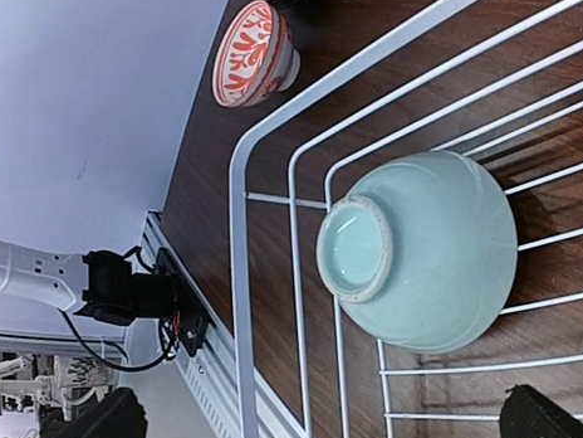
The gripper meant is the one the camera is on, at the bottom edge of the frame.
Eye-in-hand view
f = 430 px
the pale green bowl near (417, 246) less than 8 in from the end effector fingertips
(Y/N)
Answer:
Y
